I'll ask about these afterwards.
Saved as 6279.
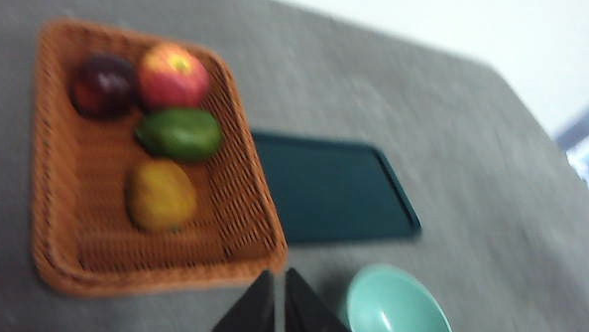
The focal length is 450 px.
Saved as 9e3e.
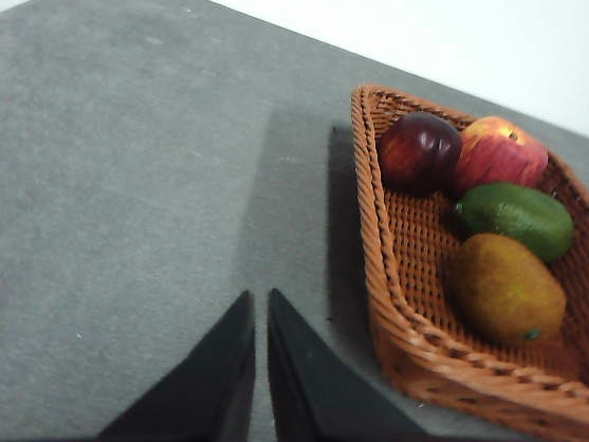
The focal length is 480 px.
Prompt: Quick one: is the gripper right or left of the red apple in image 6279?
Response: Right.

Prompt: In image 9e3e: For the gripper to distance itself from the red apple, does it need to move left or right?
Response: Left.

